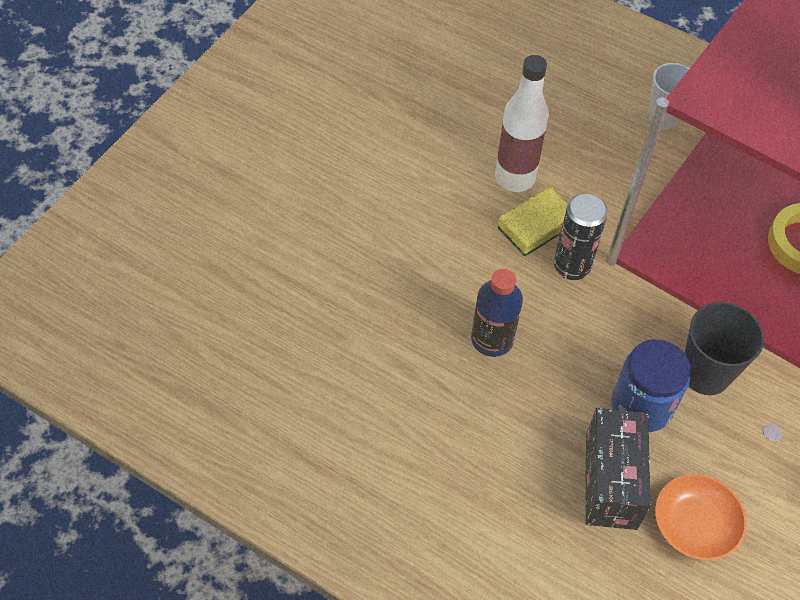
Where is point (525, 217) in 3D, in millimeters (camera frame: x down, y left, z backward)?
(-115, -175, -1603)

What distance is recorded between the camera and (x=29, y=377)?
1.478 m

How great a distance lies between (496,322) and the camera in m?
1.440

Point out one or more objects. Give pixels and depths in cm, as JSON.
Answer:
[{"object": "jar", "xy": [653, 382], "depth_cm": 137.6}, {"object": "bottle", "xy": [497, 314], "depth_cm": 142.7}]

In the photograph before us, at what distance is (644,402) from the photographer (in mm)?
1392

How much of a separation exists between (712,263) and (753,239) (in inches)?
3.01

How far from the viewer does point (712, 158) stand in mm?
1688

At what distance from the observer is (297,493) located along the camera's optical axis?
4.602 ft

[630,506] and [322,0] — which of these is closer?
[630,506]

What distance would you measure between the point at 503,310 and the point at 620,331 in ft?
0.671

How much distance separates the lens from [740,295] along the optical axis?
1560mm

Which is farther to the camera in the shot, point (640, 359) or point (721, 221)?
point (721, 221)

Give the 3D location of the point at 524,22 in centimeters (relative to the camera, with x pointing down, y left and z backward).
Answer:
(-44.5, -20.0, -184.4)

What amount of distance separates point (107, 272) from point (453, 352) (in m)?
0.484

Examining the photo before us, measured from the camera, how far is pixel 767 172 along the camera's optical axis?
5.500ft

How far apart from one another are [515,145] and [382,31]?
1.237ft

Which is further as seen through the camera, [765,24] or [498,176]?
[498,176]

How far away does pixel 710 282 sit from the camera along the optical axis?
1570mm
